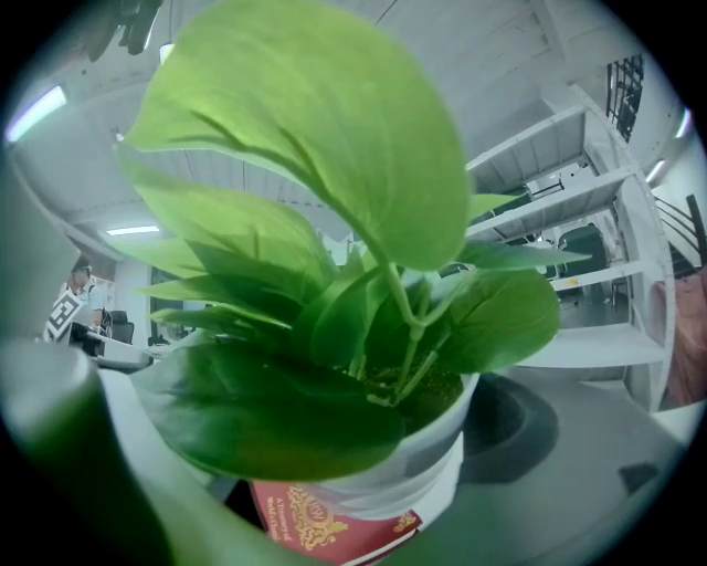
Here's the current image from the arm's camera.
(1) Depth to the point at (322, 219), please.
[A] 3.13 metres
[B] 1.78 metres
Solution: [A]
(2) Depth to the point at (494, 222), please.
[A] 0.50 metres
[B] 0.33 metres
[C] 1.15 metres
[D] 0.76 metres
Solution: [D]
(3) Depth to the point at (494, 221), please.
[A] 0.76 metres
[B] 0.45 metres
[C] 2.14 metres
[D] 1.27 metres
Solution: [A]
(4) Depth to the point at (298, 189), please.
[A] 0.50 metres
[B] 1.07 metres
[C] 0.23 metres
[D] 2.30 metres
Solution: [D]
